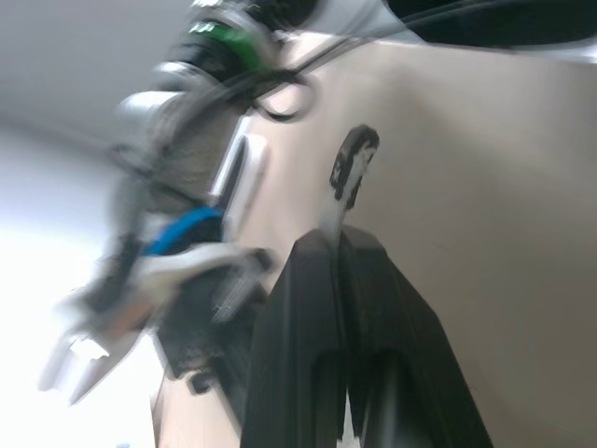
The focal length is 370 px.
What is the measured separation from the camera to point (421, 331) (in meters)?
0.06

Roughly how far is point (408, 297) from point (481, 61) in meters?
0.15

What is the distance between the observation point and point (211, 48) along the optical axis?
0.25m

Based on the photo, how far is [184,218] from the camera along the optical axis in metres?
0.22

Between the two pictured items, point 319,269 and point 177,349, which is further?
point 177,349

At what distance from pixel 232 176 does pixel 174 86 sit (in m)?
0.25

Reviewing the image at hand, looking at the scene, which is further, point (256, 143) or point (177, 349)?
point (256, 143)

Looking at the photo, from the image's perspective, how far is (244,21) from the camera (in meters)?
0.26

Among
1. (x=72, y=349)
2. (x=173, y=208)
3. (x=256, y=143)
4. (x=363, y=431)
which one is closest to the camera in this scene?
(x=363, y=431)

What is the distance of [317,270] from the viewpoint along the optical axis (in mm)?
71

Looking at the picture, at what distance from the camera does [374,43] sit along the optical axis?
29.0 centimetres

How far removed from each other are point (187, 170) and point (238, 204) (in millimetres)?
244

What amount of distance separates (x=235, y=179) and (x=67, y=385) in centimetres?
37.1

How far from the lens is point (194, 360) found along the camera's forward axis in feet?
0.55

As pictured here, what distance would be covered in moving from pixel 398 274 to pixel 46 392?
0.13 metres

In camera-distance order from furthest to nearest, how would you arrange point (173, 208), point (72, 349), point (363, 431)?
point (173, 208) → point (72, 349) → point (363, 431)

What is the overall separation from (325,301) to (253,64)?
0.24 metres

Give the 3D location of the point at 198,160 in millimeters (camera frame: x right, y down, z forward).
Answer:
(-69, -41, 246)

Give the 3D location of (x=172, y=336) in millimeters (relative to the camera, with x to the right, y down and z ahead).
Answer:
(-60, 53, 170)

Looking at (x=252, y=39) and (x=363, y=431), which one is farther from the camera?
(x=252, y=39)

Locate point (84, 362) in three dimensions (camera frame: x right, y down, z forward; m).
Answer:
(-0.077, 0.050, 0.129)

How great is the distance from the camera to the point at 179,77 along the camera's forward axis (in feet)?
0.78

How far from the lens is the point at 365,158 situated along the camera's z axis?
0.278ft
